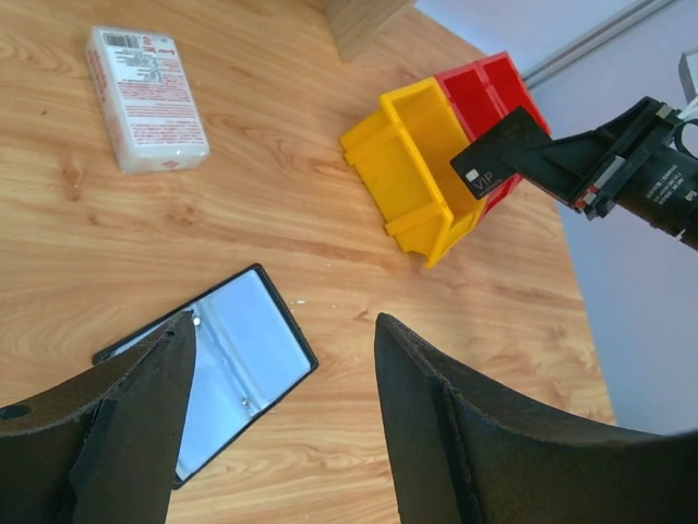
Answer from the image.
(1) Would tapping the black credit card located at (481, 166) from the right move it closer to the middle of the image?
Solution: yes
(2) Suppose a grasp at the current spot misses the black credit card located at (481, 166). Seen from the camera, which side of the black credit card located at (481, 166) did the empty grasp land on, right or left?
Solution: left
